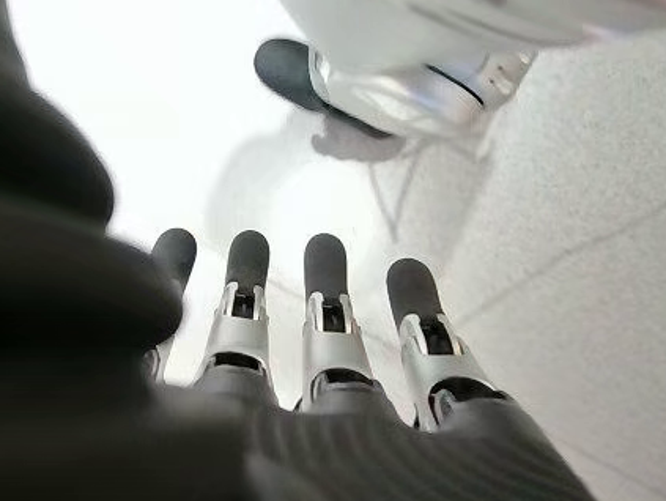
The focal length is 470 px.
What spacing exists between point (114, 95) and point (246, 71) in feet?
0.551

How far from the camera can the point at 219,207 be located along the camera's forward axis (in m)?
0.560

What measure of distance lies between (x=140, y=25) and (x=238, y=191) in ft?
0.764

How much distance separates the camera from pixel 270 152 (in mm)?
552

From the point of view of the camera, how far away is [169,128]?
1.803ft

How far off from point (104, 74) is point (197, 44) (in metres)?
0.123

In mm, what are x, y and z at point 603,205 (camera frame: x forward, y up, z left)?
(544, 46, -270)

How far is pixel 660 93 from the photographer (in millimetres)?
547

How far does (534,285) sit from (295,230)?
0.844ft

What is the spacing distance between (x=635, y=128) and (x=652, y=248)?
0.405 feet

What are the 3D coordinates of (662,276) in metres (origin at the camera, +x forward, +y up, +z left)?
(0.558, -0.026, -0.331)

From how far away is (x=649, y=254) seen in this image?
554 mm

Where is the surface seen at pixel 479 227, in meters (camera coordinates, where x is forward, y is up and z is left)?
(0.532, 0.024, -0.149)

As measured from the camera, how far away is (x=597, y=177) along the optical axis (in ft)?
1.773

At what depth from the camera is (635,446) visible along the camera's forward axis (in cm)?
57.0

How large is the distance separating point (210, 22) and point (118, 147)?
0.186 meters

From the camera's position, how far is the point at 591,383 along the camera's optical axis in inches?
21.93

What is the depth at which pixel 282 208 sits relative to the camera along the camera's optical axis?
558mm
